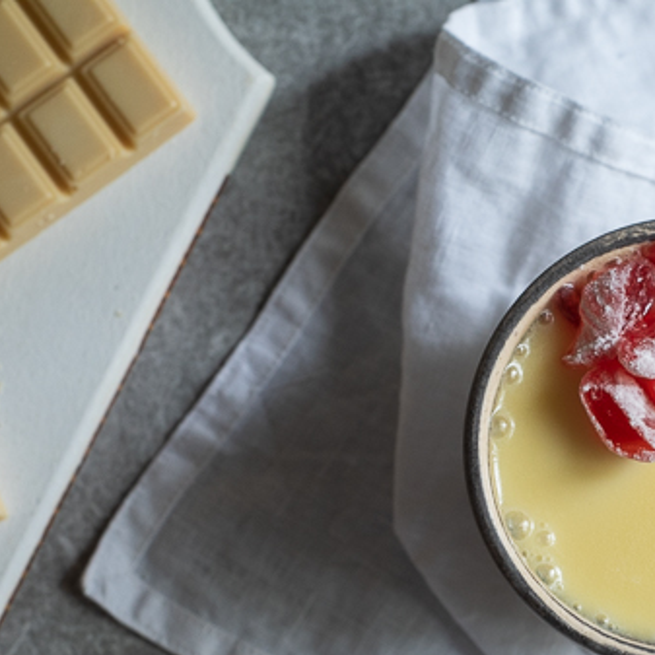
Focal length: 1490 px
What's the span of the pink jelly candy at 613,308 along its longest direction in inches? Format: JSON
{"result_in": 0.9}
